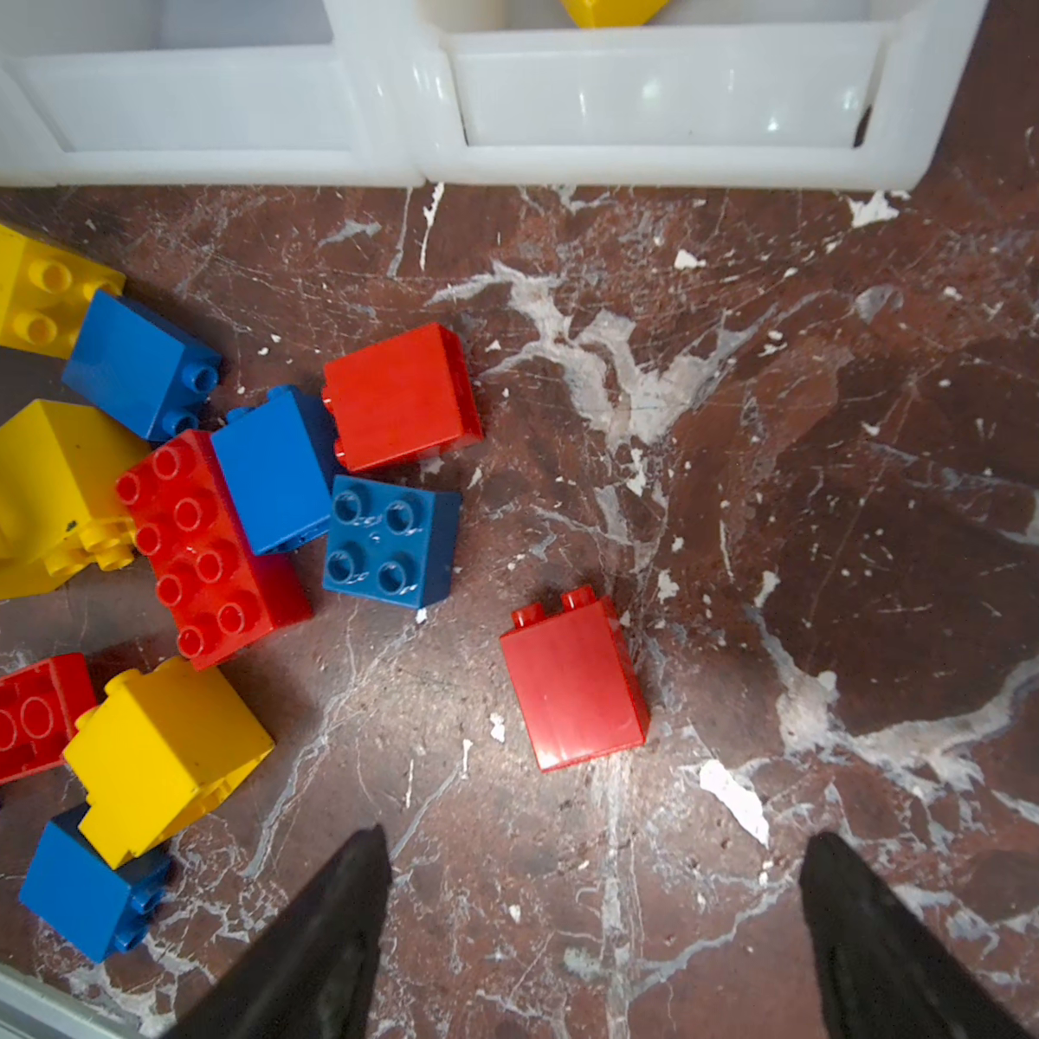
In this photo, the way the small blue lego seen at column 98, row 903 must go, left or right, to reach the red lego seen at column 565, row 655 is right.
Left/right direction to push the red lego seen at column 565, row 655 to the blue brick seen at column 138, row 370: left.
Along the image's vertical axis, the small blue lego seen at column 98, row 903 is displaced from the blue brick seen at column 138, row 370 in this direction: down.
